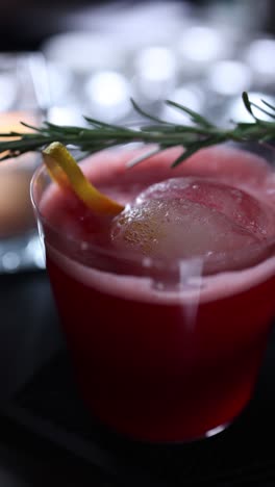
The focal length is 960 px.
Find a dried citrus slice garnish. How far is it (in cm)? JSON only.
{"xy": [76, 179], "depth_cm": 33.8}
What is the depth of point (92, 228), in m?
0.34
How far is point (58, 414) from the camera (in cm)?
37.3
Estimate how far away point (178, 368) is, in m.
0.34
